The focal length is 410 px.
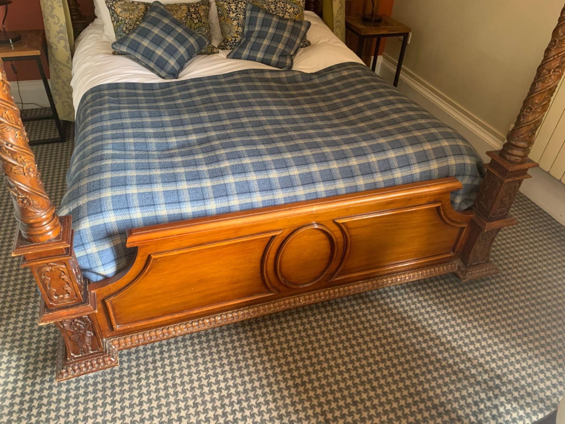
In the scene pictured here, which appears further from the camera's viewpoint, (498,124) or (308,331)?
(498,124)

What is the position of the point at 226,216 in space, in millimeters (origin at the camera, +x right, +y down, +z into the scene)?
(-176, 15, 1286)

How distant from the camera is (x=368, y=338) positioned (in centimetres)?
160

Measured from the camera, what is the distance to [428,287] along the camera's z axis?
6.00ft

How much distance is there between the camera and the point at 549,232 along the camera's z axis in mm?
2164

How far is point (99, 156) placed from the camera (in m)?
1.40

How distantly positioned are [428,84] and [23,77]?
2795mm

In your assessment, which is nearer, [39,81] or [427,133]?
[427,133]

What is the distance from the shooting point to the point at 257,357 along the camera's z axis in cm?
151

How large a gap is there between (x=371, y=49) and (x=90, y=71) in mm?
2252

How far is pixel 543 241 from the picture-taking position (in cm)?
211

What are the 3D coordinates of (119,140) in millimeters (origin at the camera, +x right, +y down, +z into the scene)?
(-589, -259, 1495)

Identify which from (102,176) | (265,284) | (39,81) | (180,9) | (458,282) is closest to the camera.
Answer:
(102,176)

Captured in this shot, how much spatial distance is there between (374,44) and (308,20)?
98 centimetres

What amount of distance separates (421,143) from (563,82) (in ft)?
3.39

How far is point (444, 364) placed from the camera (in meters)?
1.52

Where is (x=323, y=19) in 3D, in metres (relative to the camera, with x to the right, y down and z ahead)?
(0.28, -1.32, 2.83)

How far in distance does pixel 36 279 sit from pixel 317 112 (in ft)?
4.07

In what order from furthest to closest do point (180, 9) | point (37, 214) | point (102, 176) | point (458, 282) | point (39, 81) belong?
point (39, 81) → point (180, 9) → point (458, 282) → point (102, 176) → point (37, 214)

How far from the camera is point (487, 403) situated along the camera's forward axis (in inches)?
55.4

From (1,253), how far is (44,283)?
0.91 meters

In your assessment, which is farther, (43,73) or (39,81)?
(39,81)

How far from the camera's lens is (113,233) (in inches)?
49.2
